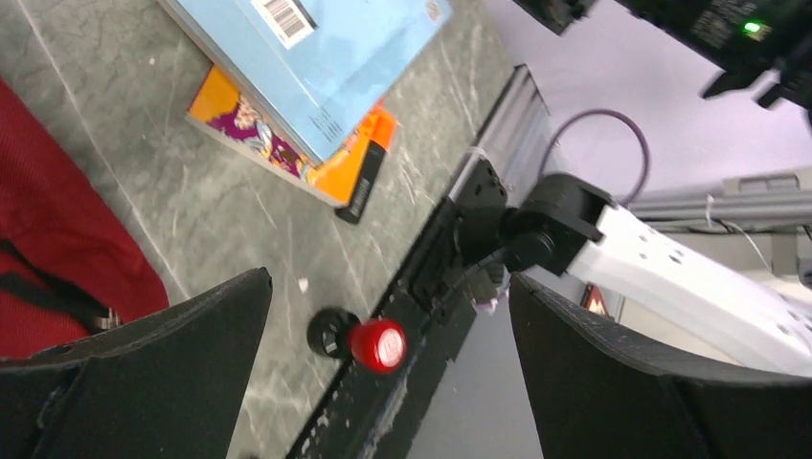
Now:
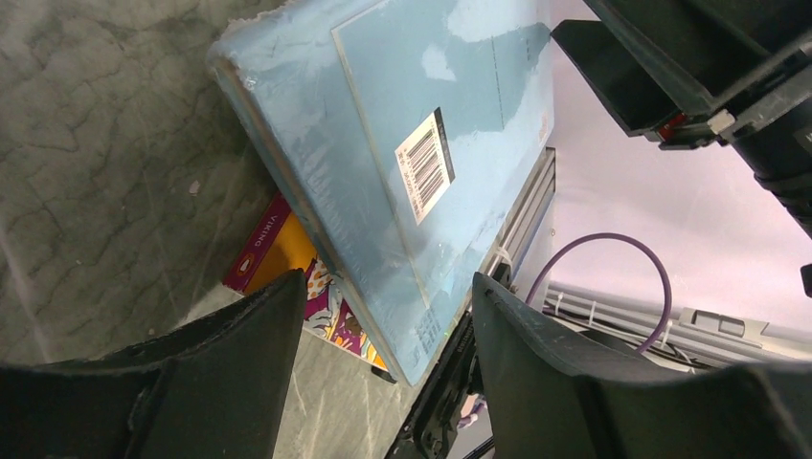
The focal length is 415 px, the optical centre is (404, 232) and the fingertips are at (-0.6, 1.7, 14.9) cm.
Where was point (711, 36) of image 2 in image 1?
out of view
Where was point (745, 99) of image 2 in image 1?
out of view
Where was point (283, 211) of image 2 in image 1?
[210, 71]
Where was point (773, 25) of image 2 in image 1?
out of view
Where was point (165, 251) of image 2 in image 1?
[142, 93]
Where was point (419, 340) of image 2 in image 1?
[319, 130]
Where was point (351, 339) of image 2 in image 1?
[287, 164]
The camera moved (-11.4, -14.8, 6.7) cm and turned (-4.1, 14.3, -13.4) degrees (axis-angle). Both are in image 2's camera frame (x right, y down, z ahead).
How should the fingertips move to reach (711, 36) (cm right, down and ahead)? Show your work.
Match in image 1: out of view, so can't triangulate
Estimated depth ≈ 15.8 cm
Right of the camera ≈ 11.9 cm
Down from the camera ≈ -7.6 cm
From the fingertips = (right, down, depth) - fingertips = (11.9, -7.6, 15.8) - (-0.6, 1.7, 14.9) = (12.5, -9.3, 0.9) cm
Between the fingers? no
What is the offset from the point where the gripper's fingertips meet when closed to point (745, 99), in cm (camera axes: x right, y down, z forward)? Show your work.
Match in image 1: out of view, so can't triangulate
Estimated depth ≈ 17.7 cm
Right of the camera ≈ 14.8 cm
Down from the camera ≈ -5.7 cm
From the fingertips = (right, down, depth) - fingertips = (14.8, -5.7, 17.7) - (-0.6, 1.7, 14.9) = (15.4, -7.4, 2.8) cm
Between the fingers? no
